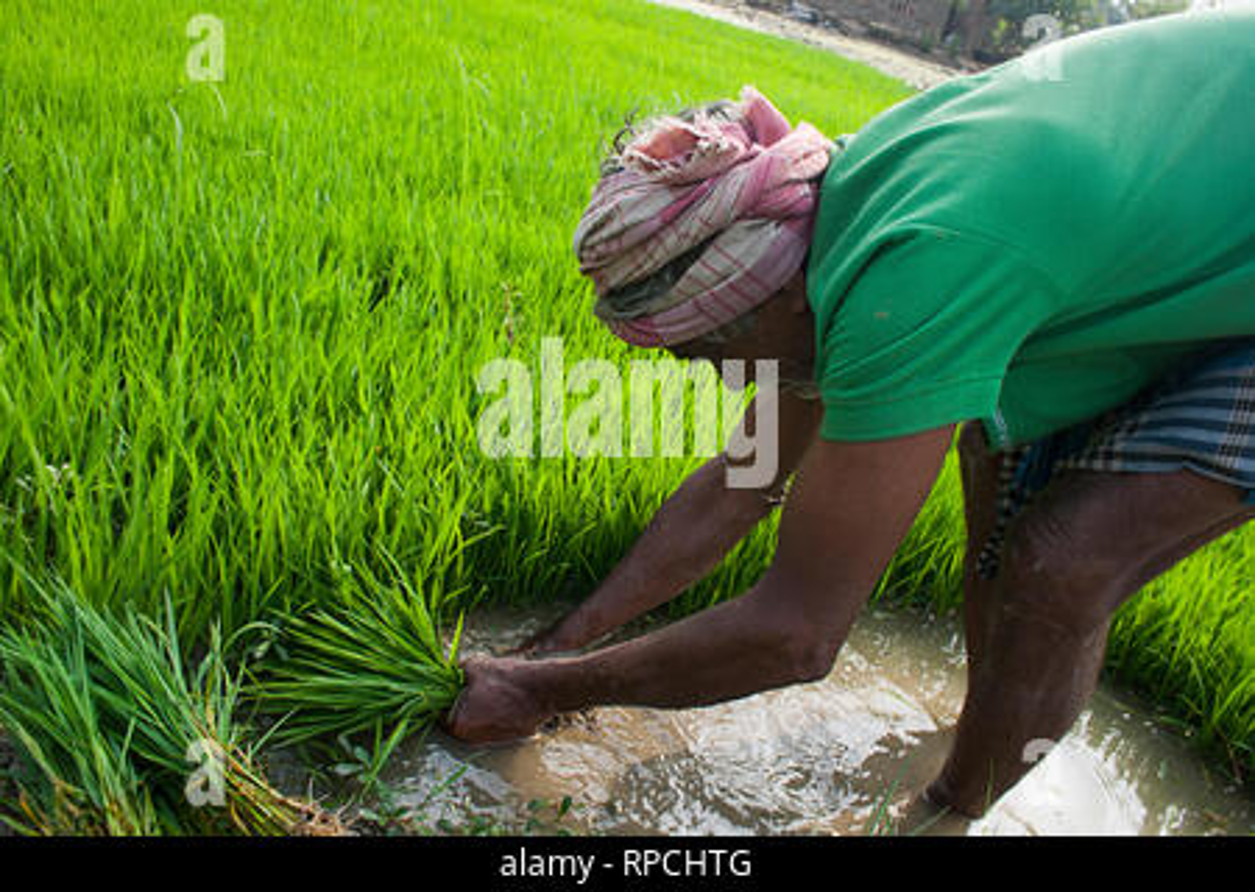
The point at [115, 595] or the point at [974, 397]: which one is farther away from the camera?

The point at [115, 595]

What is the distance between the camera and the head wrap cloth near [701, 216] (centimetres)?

116 cm

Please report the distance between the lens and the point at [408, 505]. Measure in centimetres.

157 cm

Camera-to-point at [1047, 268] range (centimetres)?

106 cm

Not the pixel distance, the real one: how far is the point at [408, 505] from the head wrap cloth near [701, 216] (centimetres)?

59 cm

